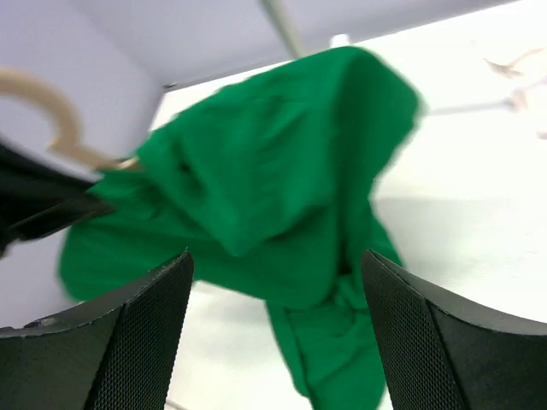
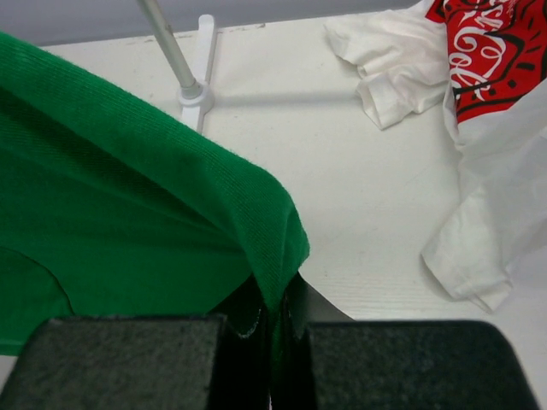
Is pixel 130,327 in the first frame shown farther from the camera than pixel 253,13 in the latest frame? No.
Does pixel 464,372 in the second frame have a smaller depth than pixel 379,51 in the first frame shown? Yes.
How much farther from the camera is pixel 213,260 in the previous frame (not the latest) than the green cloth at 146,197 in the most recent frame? 21.9 cm.
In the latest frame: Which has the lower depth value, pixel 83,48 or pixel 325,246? Pixel 325,246.
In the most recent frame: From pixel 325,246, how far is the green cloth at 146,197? 32.7 cm.
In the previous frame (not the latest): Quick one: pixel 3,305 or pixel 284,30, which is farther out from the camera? Pixel 3,305.
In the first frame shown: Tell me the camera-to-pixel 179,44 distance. 82.9 cm.
